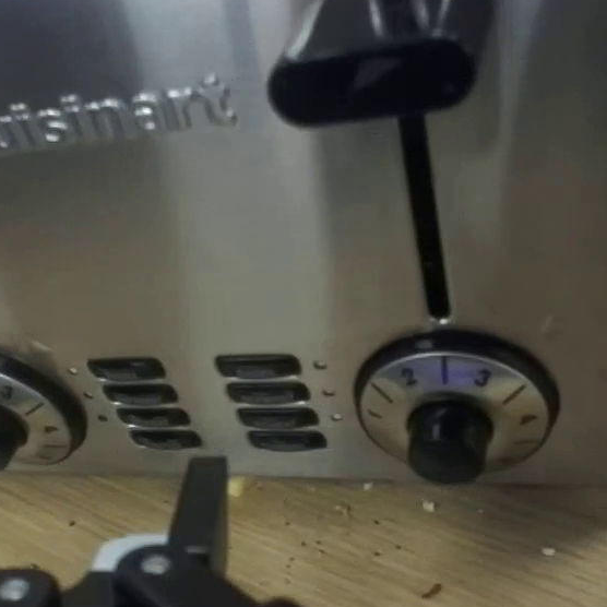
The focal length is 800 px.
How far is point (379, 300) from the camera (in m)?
0.187
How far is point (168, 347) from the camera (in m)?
0.216
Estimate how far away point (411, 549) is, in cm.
23.4
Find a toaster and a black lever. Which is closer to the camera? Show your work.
Toaster: at (318, 235), depth ~ 17.8 cm
Black lever: at (381, 60), depth ~ 12.1 cm
Comparison: 12.1 < 17.8
Closer: black lever
